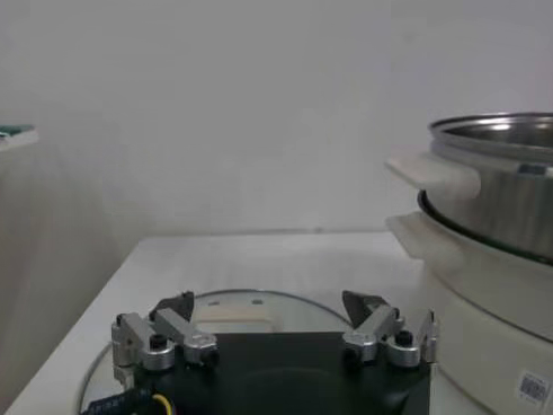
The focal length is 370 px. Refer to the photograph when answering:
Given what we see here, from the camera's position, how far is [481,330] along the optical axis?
0.299m

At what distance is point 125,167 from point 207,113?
0.178 meters

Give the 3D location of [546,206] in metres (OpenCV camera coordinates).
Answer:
(0.168, 0.000, 0.241)

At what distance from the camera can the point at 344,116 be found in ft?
2.062

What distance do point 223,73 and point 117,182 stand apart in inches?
10.57

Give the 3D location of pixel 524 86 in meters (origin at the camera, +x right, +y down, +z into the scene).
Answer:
(0.396, -0.194, 0.620)

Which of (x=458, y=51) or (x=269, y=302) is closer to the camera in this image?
(x=269, y=302)

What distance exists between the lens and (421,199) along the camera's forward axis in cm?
36.8

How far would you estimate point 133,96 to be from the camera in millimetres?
605

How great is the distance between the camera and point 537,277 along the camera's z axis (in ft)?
0.833

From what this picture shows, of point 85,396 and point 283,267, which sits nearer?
point 85,396

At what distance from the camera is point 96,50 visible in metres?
0.580

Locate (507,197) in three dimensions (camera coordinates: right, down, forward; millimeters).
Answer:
(156, -6, 261)

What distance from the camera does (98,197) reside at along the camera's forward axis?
657 millimetres

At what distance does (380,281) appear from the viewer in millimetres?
522

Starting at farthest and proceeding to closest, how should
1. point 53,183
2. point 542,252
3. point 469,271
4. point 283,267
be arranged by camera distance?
1. point 53,183
2. point 283,267
3. point 469,271
4. point 542,252

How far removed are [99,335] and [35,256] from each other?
39.1 centimetres

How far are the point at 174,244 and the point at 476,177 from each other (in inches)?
19.56

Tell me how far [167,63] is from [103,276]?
422 mm

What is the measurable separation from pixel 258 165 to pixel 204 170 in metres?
0.096

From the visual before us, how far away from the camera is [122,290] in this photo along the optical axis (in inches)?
19.71

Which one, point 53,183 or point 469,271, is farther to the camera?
point 53,183

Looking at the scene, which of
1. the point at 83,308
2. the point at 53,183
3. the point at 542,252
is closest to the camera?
the point at 542,252
